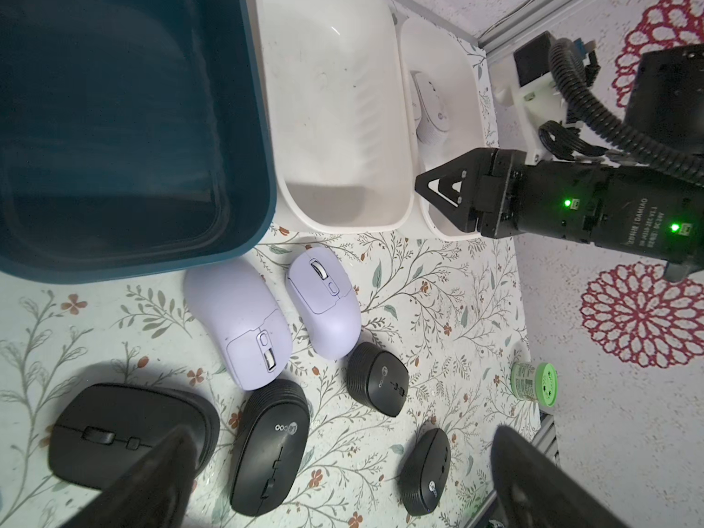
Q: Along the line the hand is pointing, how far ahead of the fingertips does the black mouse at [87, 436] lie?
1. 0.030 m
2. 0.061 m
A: 2. 0.061 m
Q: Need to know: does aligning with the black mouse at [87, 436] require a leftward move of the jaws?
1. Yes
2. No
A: 1. Yes
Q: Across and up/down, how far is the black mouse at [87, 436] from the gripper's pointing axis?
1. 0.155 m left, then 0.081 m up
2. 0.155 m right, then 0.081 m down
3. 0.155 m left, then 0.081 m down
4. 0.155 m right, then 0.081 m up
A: 3. 0.155 m left, then 0.081 m down
